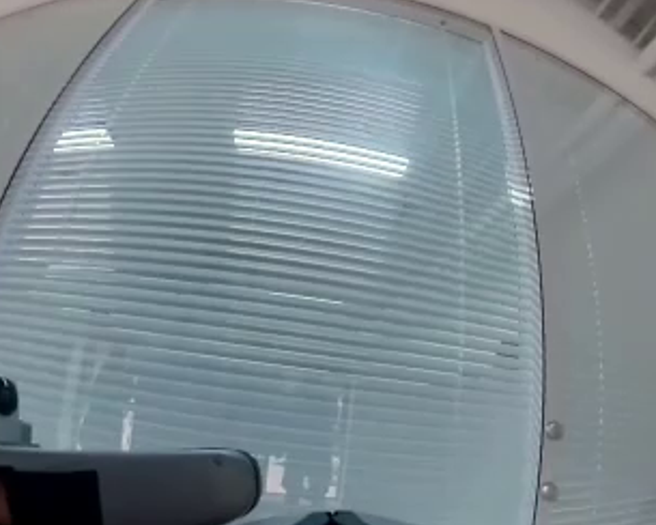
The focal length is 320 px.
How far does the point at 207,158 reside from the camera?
1.975 ft

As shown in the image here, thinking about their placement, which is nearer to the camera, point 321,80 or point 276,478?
point 276,478

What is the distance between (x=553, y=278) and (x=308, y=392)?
528 millimetres

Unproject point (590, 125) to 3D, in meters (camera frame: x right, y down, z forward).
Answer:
(0.774, -0.459, 0.841)

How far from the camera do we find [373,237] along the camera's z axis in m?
0.568

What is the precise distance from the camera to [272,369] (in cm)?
45.6

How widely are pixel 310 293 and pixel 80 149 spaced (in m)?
0.569

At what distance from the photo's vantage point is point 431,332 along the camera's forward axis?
0.509 meters

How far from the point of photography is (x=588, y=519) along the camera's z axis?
382mm

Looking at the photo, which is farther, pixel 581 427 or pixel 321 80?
pixel 321 80

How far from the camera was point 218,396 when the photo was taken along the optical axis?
1.413ft

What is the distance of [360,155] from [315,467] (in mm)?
556

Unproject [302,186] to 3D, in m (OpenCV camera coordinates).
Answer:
(-0.045, -0.137, 0.595)

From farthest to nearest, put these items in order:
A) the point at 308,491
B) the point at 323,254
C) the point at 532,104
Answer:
the point at 532,104, the point at 323,254, the point at 308,491

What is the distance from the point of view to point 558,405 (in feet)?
1.554

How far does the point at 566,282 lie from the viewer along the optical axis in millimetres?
589

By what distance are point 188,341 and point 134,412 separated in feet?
0.449

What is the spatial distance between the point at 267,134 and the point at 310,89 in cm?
16.6

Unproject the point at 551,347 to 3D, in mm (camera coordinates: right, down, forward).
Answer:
(416, 137, 518)

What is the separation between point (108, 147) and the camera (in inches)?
23.59

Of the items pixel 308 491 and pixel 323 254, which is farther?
pixel 323 254

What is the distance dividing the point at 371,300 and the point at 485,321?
209mm

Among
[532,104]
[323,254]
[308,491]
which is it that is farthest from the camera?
[532,104]
